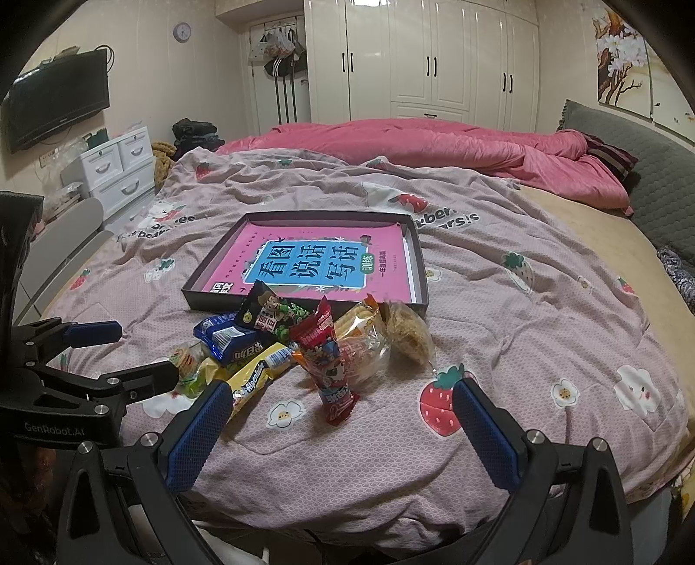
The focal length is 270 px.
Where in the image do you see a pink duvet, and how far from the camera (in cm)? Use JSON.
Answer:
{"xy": [435, 143], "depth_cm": 72.8}

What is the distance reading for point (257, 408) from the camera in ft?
0.73

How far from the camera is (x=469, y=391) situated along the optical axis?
9.7 cm

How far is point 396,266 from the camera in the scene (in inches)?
14.40

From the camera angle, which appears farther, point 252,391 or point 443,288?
point 443,288

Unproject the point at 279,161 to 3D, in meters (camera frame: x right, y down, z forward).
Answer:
(-0.181, -0.401, 0.659)

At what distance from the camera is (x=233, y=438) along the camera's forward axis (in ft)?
0.66

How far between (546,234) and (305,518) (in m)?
0.57

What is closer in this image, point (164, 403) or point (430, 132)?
point (164, 403)

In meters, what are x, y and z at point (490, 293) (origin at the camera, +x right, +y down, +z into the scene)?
(0.196, -0.015, 0.320)

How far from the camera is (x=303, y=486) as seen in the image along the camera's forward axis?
176 mm

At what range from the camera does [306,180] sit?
24.33 inches

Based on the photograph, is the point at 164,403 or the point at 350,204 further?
the point at 350,204

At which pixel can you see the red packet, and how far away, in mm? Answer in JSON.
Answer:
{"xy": [325, 361], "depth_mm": 179}

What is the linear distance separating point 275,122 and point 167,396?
11.686ft

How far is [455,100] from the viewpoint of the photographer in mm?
1863

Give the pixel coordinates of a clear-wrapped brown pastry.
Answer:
(410, 334)

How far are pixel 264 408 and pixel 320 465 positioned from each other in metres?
0.07

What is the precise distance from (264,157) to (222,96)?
2.54 metres

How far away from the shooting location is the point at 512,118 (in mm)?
1823
